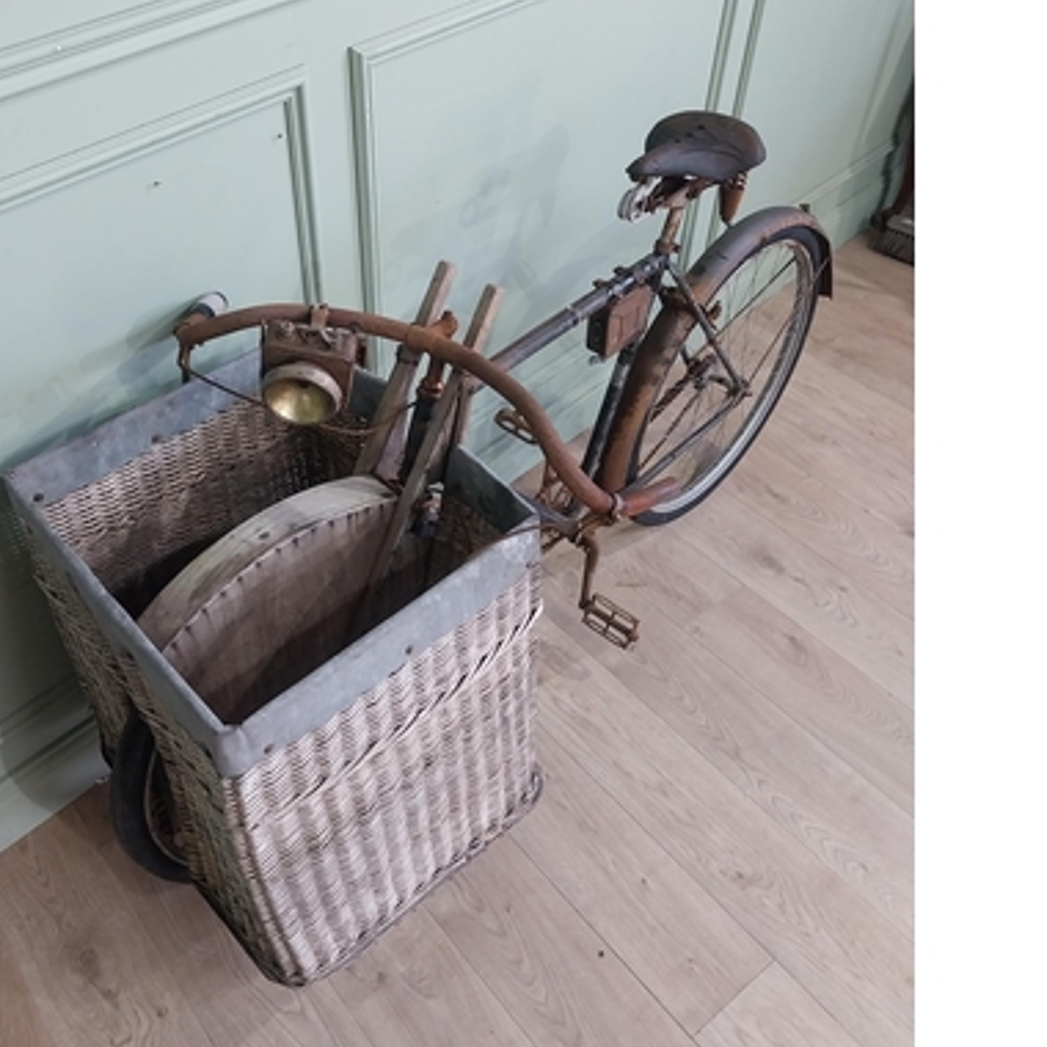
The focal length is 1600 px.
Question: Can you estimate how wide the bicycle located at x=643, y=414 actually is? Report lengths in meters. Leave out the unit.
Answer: 0.565

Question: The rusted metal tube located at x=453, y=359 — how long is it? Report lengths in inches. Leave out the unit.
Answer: 22.1

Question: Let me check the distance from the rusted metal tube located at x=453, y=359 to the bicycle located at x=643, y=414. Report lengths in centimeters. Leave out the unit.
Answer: 60.6

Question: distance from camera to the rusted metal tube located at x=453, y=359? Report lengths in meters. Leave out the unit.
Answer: 1.767

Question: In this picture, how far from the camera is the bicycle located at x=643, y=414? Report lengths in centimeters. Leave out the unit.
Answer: 229.7

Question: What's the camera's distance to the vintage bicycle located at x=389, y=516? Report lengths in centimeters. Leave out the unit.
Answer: 193.9

